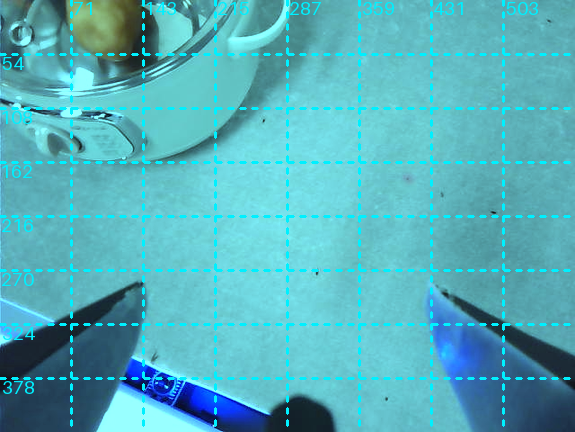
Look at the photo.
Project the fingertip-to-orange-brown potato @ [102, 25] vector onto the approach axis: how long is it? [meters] 0.238 m
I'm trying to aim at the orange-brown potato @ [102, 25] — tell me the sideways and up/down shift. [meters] 0.151 m left, 0.095 m up
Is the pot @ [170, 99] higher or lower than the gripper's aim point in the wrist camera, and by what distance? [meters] 0.042 m up
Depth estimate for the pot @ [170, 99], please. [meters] 0.308 m
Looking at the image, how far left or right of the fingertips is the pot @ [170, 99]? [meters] 0.094 m left
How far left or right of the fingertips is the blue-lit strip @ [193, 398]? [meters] 0.013 m left
